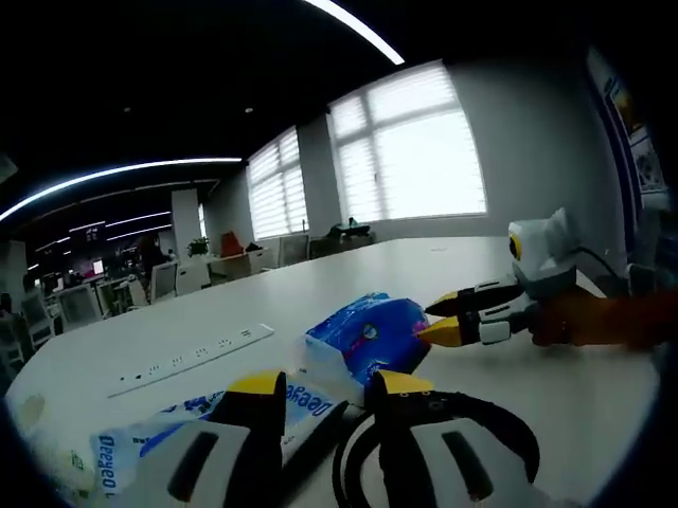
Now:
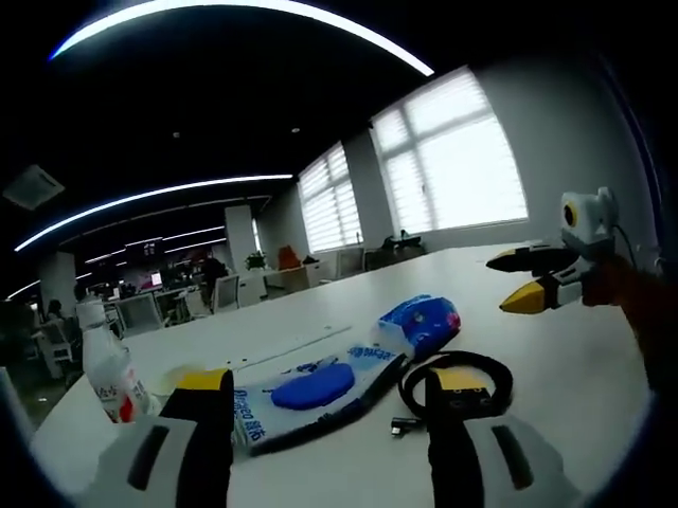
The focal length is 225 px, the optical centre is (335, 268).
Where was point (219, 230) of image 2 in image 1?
[165, 215]
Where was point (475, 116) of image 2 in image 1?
[440, 109]
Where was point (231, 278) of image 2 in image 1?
[169, 266]
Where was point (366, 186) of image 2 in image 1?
[316, 173]
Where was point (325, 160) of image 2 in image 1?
[277, 144]
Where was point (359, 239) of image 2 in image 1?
[305, 227]
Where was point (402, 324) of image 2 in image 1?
[341, 348]
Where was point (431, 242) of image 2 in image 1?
[381, 232]
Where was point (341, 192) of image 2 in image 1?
[290, 177]
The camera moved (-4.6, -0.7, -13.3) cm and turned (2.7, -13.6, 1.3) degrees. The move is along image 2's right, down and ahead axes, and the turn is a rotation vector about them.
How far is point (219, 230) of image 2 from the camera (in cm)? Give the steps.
Same point in image 1: (165, 215)
Lens distortion: too large to triangulate
Estimated depth ≈ 472.0 cm
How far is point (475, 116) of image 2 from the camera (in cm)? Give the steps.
Same point in image 1: (440, 109)
Lens distortion: too large to triangulate
Estimated depth ≈ 159.3 cm
